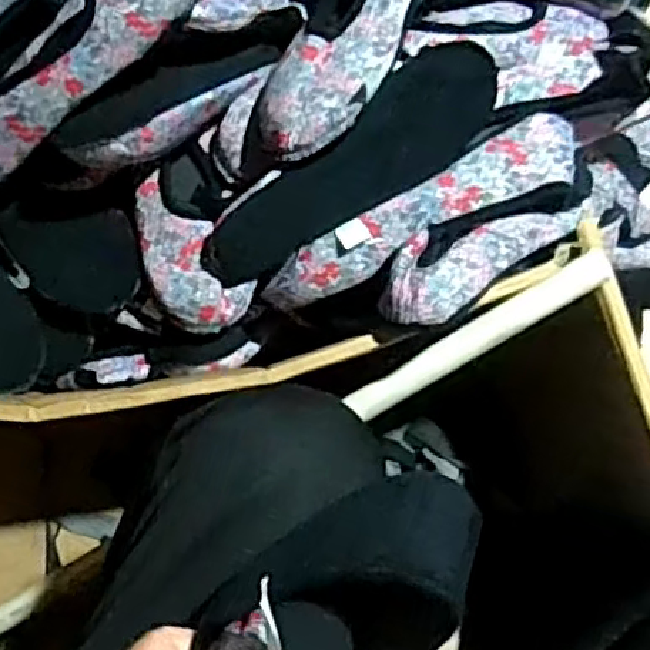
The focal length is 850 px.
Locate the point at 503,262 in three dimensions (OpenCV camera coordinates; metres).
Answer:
(0.125, -0.044, 0.623)

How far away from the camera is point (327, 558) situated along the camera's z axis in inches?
15.39

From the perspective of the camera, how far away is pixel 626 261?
31.12 inches

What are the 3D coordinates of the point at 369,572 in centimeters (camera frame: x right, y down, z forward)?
(1.9, 11.0, 38.1)

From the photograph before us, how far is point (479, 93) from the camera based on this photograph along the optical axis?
0.708 m

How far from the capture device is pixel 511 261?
626 mm

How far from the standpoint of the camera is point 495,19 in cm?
77.1

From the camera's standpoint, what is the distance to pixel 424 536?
0.409 m

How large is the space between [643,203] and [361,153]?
312mm

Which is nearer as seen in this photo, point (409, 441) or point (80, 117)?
point (80, 117)

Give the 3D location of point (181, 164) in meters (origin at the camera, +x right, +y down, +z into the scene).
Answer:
(-0.120, -0.133, 0.699)

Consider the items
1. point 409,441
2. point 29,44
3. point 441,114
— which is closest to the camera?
point 29,44

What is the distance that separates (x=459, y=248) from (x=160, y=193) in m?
0.243

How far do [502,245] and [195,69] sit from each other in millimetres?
283

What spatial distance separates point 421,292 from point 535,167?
0.134 metres

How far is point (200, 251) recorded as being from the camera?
26.15 inches

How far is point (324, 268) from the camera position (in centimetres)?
65.6

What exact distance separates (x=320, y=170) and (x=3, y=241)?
0.915 ft

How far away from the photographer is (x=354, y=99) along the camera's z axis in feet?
2.064

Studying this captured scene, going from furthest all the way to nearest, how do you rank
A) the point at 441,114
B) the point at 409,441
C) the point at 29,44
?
1. the point at 409,441
2. the point at 441,114
3. the point at 29,44

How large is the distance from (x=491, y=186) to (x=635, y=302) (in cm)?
29.7
